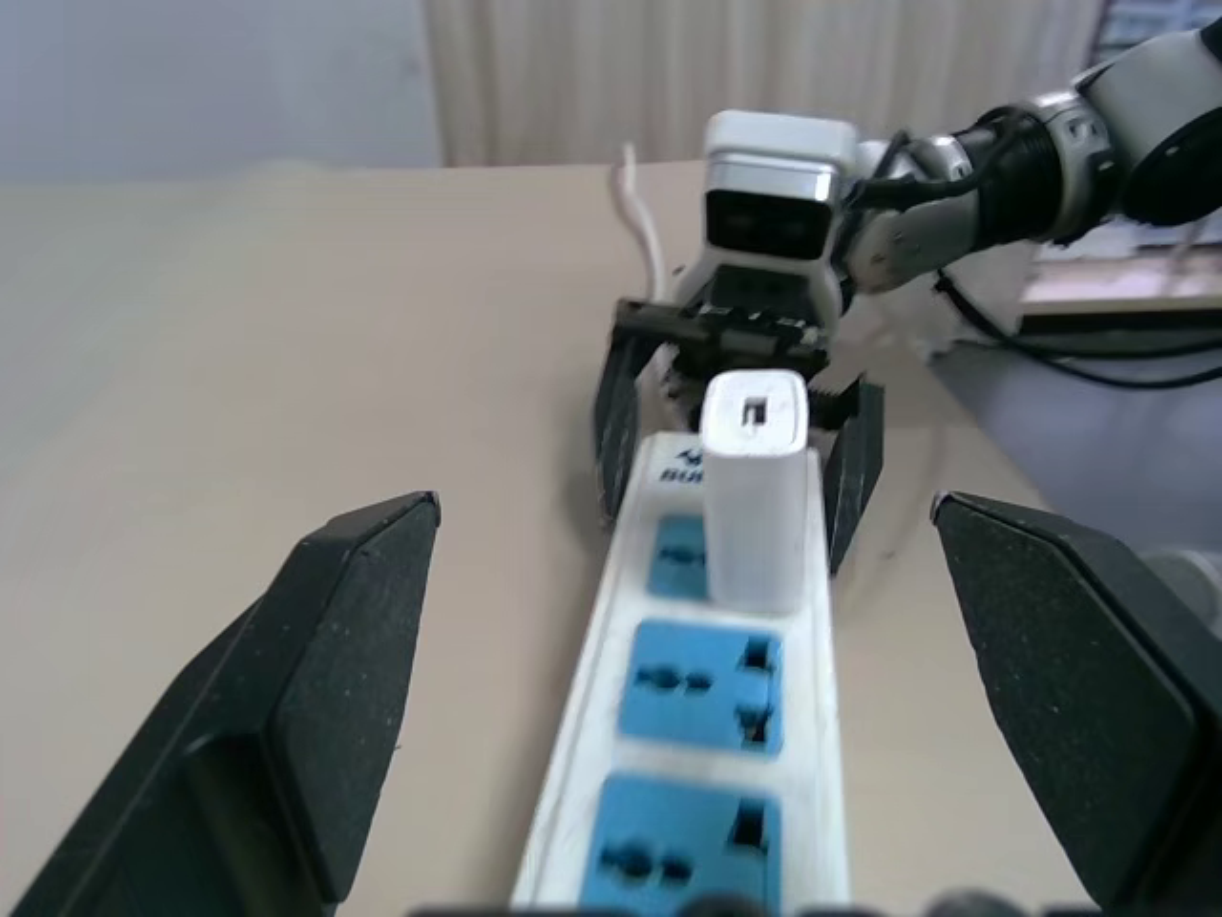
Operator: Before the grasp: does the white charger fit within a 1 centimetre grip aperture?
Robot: No.
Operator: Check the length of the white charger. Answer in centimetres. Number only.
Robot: 5.9
